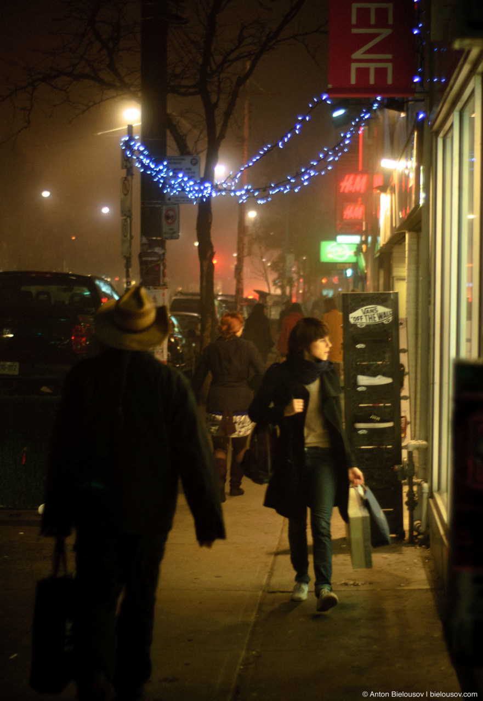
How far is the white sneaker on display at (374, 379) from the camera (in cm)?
679.3
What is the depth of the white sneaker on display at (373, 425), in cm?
683.2
